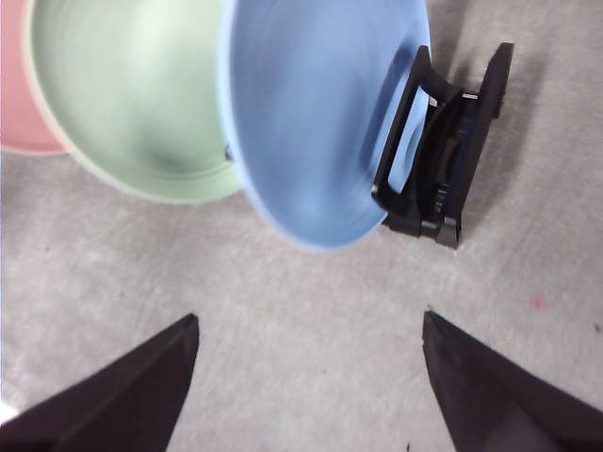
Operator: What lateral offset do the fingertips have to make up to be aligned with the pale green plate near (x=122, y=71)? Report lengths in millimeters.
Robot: I'd say 137 mm to the left.
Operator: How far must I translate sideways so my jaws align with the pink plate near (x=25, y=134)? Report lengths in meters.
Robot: Roughly 0.262 m to the left for the pink plate near (x=25, y=134).
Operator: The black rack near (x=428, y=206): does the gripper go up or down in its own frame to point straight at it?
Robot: In the tool frame, pointing straight at the black rack near (x=428, y=206) requires the gripper to move down.
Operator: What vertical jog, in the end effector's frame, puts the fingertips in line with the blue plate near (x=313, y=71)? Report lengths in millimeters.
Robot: The gripper's vertical error to the blue plate near (x=313, y=71), expressed in its own frame, is 66 mm up.
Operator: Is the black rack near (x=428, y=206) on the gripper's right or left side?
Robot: The black rack near (x=428, y=206)? right.
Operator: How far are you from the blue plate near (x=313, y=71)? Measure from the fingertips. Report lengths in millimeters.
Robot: The fingertips are 163 mm from the blue plate near (x=313, y=71).
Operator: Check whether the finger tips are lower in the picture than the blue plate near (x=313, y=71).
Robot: Yes.
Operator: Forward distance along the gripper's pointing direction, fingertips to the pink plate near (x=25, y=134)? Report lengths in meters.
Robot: That'd be 0.294 m.
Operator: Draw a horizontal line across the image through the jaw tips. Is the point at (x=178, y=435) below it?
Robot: Yes.
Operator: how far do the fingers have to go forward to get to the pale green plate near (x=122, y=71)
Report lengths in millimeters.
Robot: 229 mm along the approach axis.
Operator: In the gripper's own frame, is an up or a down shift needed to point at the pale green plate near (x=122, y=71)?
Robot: In the gripper's own frame, pointing straight at the pale green plate near (x=122, y=71) requires the gripper to move up.
